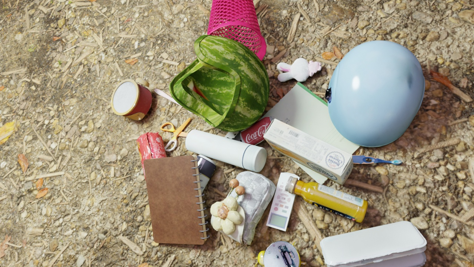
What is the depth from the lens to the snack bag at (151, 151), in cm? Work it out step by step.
Opposite edges: (136, 139), (144, 172)
Real span across the line of sight ≈ 9.7 cm
Apparent span = sqrt((144 - 136)^2 + (172 - 139)^2) = 34 px
Focal length ≈ 340 px
Distance = focal length * real span / apparent span = 340 * 9.7 / 34 = 97.0 cm
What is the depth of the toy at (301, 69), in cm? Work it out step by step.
Opposite edges: (276, 68), (321, 68)
Real span across the line of sight ≈ 12.8 cm
Apparent span = 321 - 276 = 45 px
Distance = focal length * real span / apparent span = 340 * 12.8 / 45 = 96.7 cm
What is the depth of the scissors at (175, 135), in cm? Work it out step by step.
Opposite edges: (160, 127), (191, 120)
Real span across the line of sight ≈ 9.5 cm
Apparent span = sqrt((191 - 160)^2 + (127 - 120)^2) = 32 px
Distance = focal length * real span / apparent span = 340 * 9.5 / 32 = 100.9 cm
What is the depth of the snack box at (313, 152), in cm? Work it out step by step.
Opposite edges: (265, 131), (351, 171)
Real span across the line of sight ≈ 23.0 cm
Apparent span = sqrt((351 - 265)^2 + (171 - 131)^2) = 95 px
Distance = focal length * real span / apparent span = 340 * 23.0 / 95 = 82.3 cm
